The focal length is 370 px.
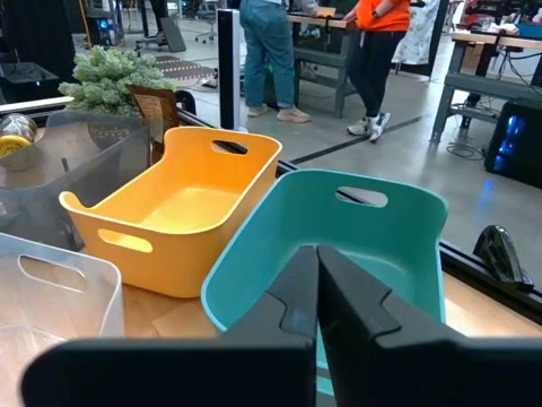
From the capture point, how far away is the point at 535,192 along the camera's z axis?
2.365m

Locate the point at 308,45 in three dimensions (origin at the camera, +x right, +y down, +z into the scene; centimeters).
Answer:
(40.5, -167.7, 387.9)

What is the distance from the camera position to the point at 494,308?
0.301 metres

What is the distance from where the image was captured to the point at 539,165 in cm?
239.9

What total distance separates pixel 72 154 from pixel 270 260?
0.335 m

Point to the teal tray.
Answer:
[344,249]

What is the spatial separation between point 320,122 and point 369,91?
1.904 feet

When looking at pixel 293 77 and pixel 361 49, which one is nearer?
pixel 361 49

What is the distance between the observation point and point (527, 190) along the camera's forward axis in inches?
94.25

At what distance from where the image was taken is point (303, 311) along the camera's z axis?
66 millimetres

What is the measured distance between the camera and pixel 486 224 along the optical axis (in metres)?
2.027

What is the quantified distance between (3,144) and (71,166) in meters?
0.109

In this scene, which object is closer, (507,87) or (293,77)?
(507,87)

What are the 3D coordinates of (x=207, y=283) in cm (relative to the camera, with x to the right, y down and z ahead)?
(-3.6, 4.6, 21.1)

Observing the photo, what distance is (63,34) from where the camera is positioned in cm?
291.7

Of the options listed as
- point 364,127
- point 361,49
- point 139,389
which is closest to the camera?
point 139,389

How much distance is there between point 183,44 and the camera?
4.950 m

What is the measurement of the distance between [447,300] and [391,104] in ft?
13.547
